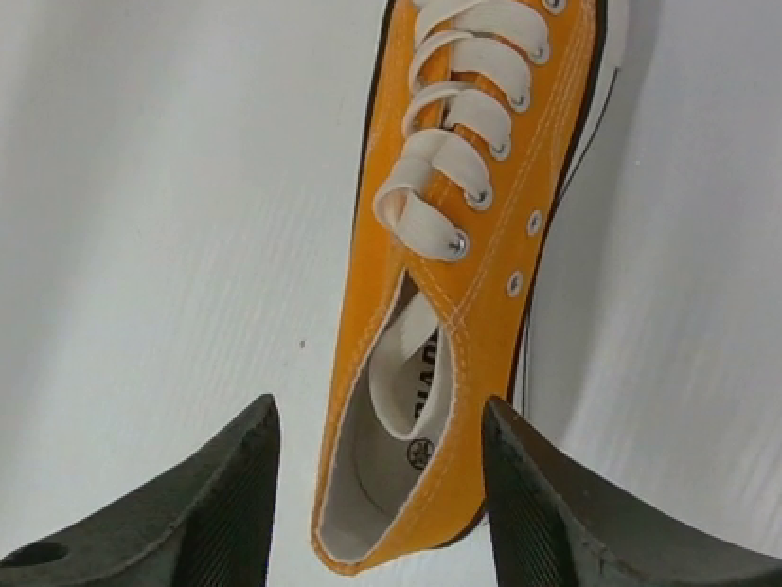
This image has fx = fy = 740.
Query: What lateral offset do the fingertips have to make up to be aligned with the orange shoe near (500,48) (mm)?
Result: right by 36 mm
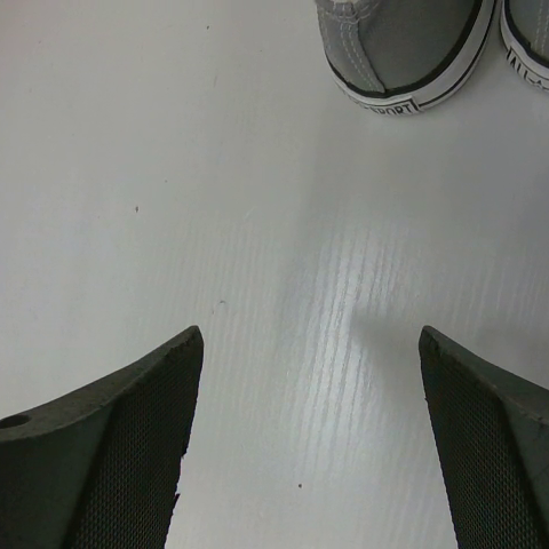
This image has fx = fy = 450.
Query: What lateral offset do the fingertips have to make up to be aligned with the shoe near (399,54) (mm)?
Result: right by 31 mm
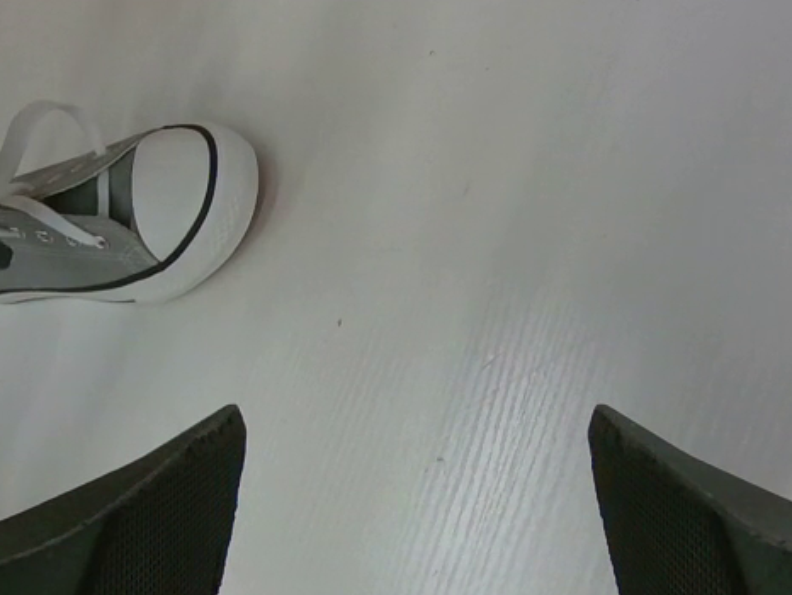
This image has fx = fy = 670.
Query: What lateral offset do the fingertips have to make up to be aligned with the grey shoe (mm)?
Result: left by 145 mm
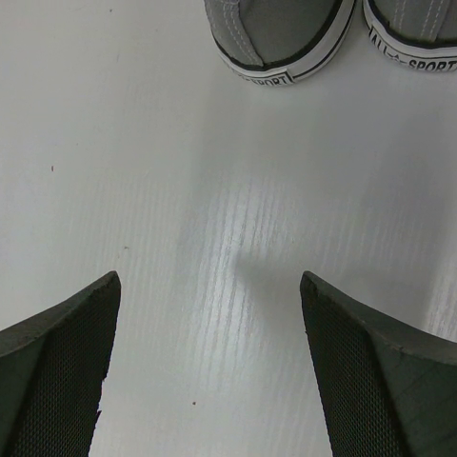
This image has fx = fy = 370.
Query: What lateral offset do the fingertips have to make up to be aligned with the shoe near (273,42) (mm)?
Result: right by 27 mm
